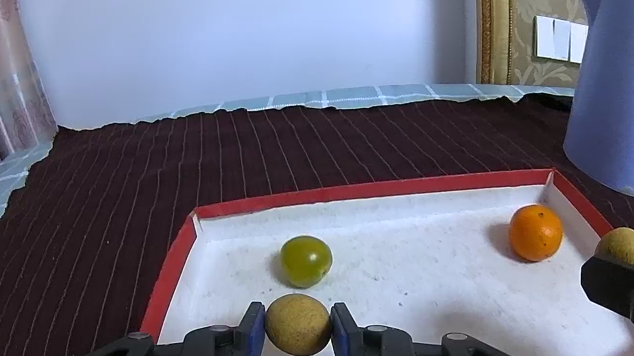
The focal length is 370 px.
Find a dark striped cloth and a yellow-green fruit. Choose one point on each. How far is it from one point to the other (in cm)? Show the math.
Dark striped cloth: at (60, 276), depth ≈ 28.3 cm
Yellow-green fruit: at (296, 320), depth ≈ 13.3 cm
Gap across the image ≈ 21.8 cm
Depth gap = 28.3 - 13.3 = 15.0 cm
Straight-line distance = sqrt(gap across the image^2 + depth gap^2) = sqrt(21.8^2 + 15.0^2) = 26.5 cm
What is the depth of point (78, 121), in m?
0.954
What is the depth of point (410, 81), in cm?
78.7
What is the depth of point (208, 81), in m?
0.851
